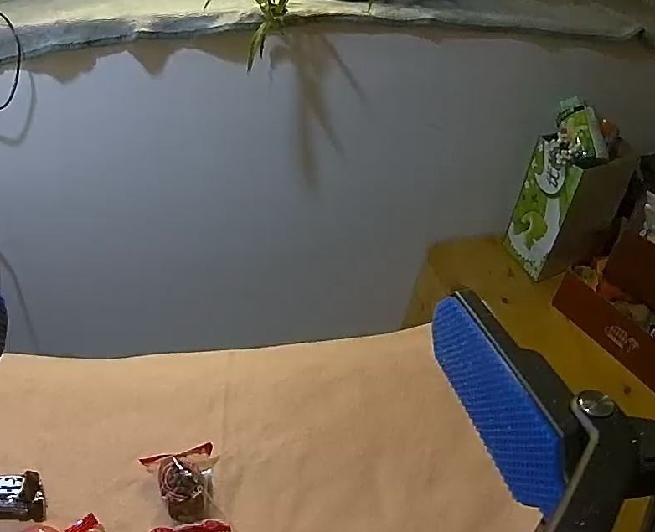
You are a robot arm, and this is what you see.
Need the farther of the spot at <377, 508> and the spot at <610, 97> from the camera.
the spot at <610, 97>
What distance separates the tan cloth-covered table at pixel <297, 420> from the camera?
Maybe 41.6 cm.
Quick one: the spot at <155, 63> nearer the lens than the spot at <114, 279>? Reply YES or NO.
YES
